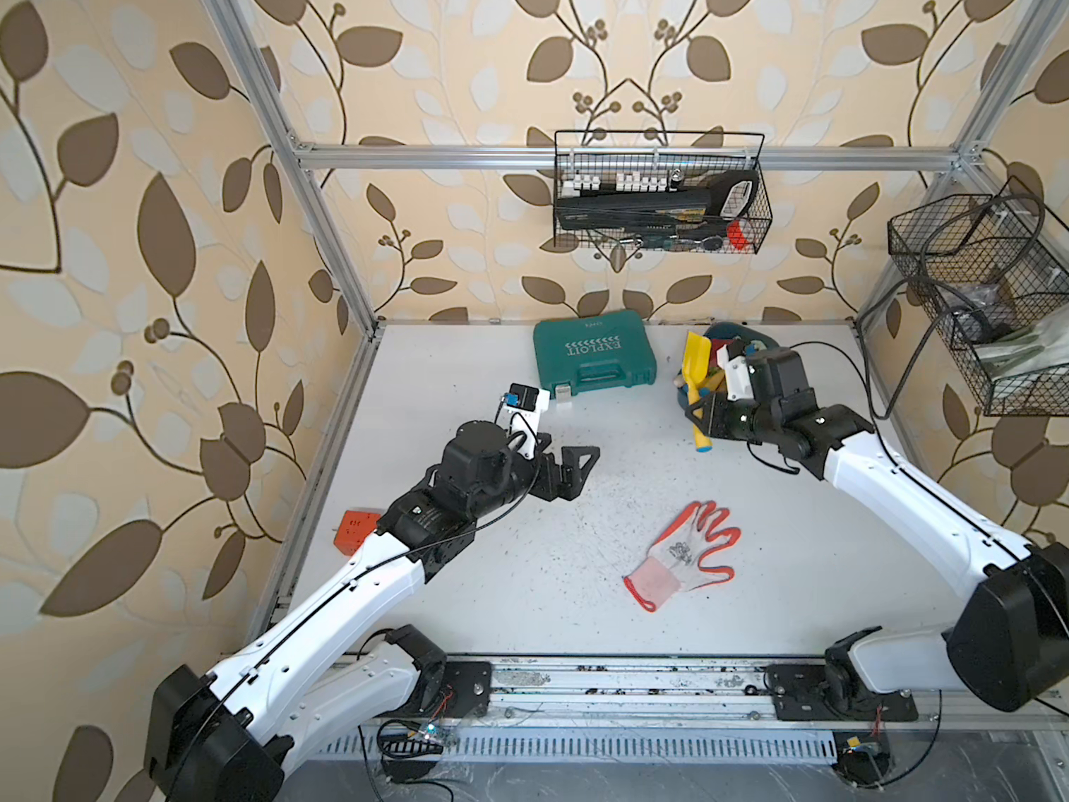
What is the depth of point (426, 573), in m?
0.533
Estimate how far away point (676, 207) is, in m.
0.838
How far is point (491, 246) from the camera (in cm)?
110.1
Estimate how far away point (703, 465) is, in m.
1.000
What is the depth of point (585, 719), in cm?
73.4
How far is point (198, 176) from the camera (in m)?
0.738
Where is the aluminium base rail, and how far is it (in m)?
(495, 709), 0.740 m
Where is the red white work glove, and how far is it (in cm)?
(672, 561), 86.6 cm
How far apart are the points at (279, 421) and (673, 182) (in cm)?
80.1
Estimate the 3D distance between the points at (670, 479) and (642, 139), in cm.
62.2
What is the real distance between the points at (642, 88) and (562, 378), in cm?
54.2
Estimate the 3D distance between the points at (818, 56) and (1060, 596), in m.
0.796
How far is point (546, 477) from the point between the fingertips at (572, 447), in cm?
11.0
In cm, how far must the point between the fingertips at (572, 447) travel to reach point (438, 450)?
24.2
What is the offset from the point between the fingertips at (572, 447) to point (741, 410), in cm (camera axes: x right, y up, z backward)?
23.3, 5.7, 3.8
